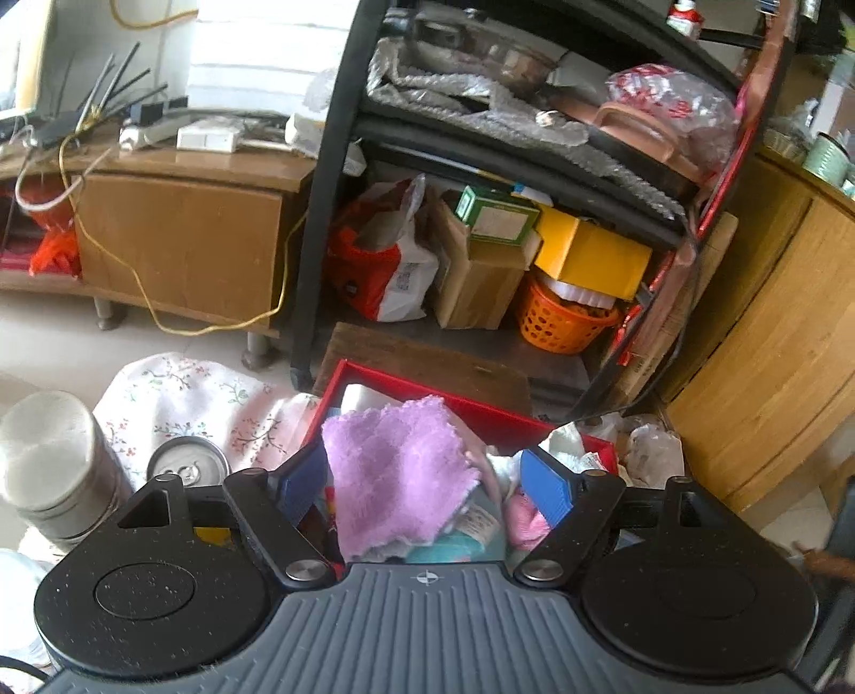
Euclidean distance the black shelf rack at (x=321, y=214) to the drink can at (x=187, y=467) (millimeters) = 399
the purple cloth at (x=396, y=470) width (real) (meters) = 0.09
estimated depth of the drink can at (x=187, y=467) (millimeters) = 192
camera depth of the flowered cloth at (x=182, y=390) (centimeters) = 34
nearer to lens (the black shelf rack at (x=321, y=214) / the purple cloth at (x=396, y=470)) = purple cloth
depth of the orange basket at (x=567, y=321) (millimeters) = 727
